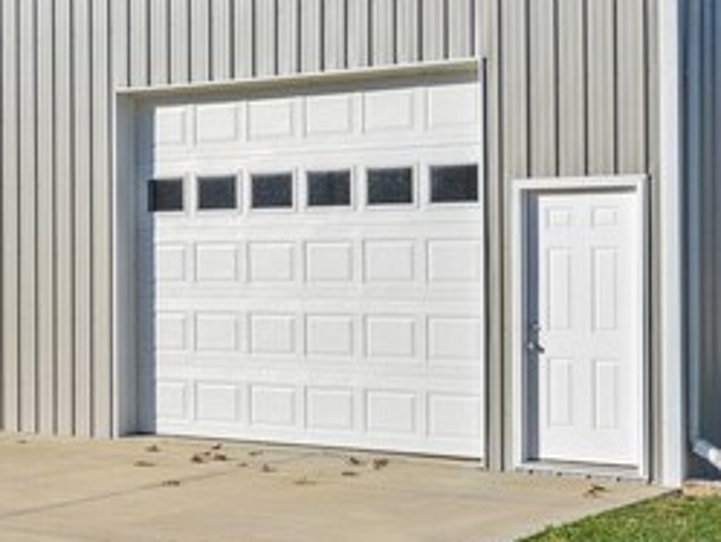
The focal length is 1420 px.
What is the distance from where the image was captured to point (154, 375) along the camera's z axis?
39.8 feet

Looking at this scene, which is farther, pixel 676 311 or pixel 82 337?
pixel 82 337

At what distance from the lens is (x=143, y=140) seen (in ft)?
39.9

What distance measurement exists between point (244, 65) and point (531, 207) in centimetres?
272

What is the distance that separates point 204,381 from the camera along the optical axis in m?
11.8

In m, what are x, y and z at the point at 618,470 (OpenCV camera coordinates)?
(1.74, 1.36, 9.82)

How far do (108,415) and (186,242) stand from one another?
163 centimetres

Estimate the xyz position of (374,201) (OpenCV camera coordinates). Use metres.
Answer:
(0.11, -0.54, 11.03)

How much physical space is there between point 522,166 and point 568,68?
76 centimetres

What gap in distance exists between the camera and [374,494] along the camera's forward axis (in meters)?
9.33

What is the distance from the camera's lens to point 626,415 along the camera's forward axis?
386 inches

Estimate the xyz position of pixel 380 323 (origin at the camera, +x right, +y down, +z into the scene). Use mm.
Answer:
(150, 399, 10967)

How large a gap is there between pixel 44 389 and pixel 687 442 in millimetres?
5715

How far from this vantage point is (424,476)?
1005 cm

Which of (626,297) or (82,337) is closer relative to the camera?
(626,297)

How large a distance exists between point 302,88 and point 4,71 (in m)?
3.07

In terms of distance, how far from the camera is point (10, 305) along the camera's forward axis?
12599 mm

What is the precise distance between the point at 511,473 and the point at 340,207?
2.52 metres

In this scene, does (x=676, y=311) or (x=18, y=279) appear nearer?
(x=676, y=311)

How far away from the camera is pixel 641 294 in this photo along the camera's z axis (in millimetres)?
9702

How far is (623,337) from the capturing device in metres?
9.83
